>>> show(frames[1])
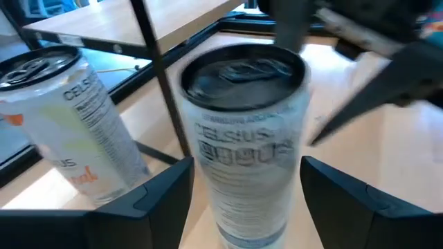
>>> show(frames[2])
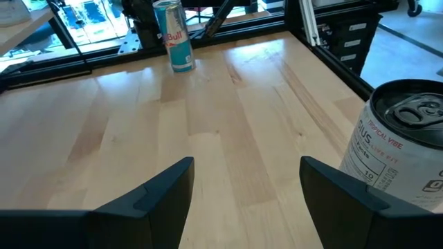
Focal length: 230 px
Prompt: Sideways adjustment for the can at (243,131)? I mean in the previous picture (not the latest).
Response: Left 3 mm.

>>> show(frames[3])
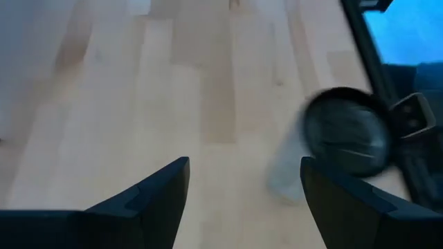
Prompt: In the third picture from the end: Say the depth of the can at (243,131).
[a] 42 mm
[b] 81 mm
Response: b

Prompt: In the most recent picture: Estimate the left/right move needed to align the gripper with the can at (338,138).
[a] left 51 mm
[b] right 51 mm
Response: b

